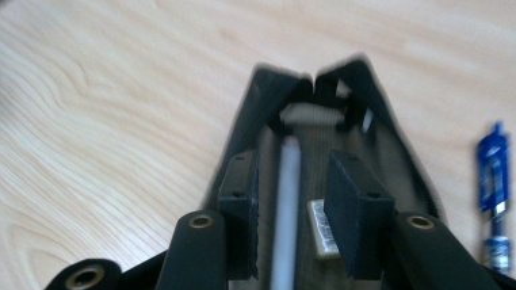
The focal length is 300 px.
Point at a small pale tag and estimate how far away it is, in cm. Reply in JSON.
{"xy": [323, 235], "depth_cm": 16.7}
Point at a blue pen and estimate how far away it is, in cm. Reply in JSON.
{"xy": [496, 183], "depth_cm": 16.6}
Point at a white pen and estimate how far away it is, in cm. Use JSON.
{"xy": [287, 229], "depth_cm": 17.5}
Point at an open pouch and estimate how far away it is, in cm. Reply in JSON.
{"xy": [383, 156], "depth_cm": 18.8}
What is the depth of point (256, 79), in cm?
15.6
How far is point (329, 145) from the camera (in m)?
0.20
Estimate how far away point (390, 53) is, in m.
0.23
